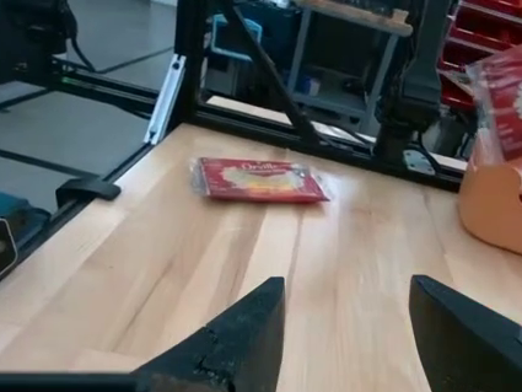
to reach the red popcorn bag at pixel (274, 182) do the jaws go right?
No

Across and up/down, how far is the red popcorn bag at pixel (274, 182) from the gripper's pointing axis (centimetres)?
5.4 centimeters to the left, 7.8 centimeters down

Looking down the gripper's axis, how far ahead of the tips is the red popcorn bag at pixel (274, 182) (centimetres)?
41.1 centimeters

